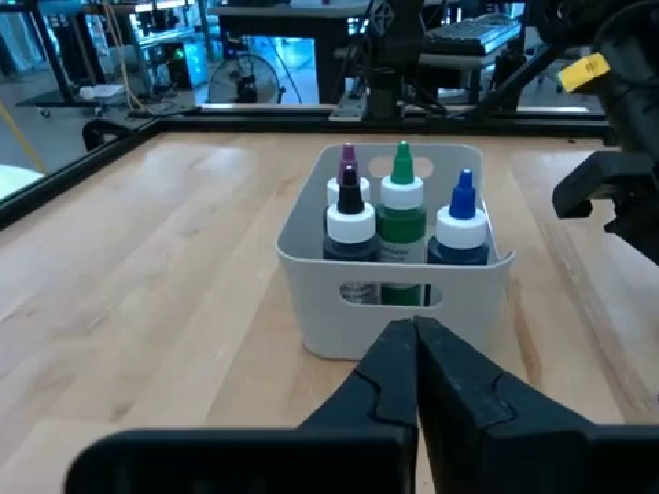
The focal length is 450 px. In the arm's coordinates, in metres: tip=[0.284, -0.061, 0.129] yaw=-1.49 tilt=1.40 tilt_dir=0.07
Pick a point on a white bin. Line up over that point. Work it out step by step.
White bin: at (397, 280)
Going straight down, the gripper lands: below the picture
Error right in the picture ≈ 0.008 m
Error up in the picture ≈ 0.119 m
Picture right, in the arm's axes = (cos(yaw), sin(yaw)) = (cos(-1.49), sin(-1.49)) = (0.081, -0.997)
Picture up, in the arm's axes = (-sin(yaw), cos(yaw)) = (0.997, 0.081)
Move = error right × picture right + error up × picture up = 0.008 × (0.081, -0.997) + 0.119 × (0.997, 0.081) = (0.119, 0.002) m
Goal = tip + move = (0.284, -0.061) + (0.119, 0.002) = (0.403, -0.059) m
Distance to move = √(0.119² + 0.002²) = 0.119 m
Already lined up (within 0.02 m)? 0.119 ≥ 0.02, so no
